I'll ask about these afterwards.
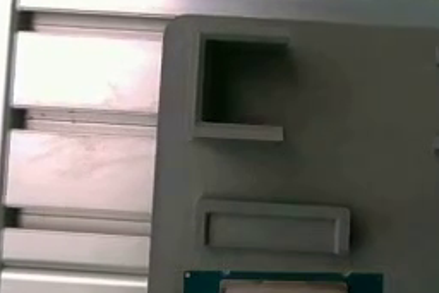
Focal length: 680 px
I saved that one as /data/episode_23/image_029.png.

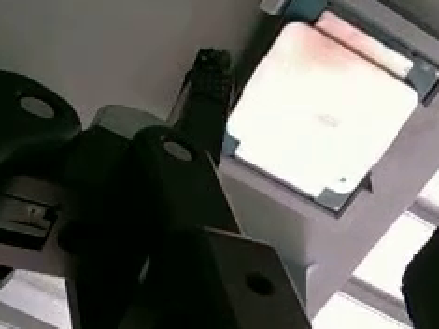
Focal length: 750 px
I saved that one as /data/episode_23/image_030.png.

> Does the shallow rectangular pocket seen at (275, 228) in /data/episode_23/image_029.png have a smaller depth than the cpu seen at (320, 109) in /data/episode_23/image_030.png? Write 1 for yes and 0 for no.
0
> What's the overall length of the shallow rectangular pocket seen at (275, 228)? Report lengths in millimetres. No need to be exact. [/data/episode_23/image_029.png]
About 56 millimetres.
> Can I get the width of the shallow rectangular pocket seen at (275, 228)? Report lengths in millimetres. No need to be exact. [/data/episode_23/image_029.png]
About 19 millimetres.
